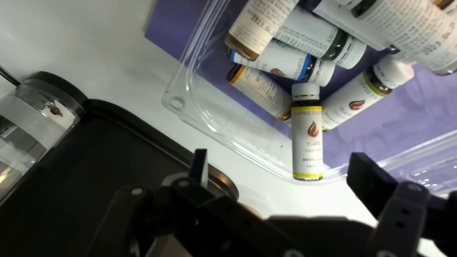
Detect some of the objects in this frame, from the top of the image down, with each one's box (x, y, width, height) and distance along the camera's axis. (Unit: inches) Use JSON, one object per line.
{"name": "clear plastic bin", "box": [162, 0, 295, 193], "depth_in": 9.1}
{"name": "small white labeled bottle", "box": [225, 0, 73, 61], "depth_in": 5.7}
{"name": "small white labeled bottle", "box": [336, 0, 121, 75], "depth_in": 5.2}
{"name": "purple sheet", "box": [145, 0, 312, 167], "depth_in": 8.3}
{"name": "small white labeled bottle", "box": [298, 0, 94, 54], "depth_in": 6.0}
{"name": "small white labeled bottle", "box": [275, 6, 91, 63], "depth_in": 6.6}
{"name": "small white labeled bottle", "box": [228, 39, 108, 47], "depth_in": 7.4}
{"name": "small white labeled bottle", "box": [322, 57, 92, 74], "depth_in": 7.2}
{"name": "small white labeled bottle", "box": [226, 64, 65, 57], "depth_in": 8.4}
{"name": "small white labeled bottle", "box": [291, 83, 33, 98], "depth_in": 8.1}
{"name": "black tray", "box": [0, 100, 193, 157], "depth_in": 11.5}

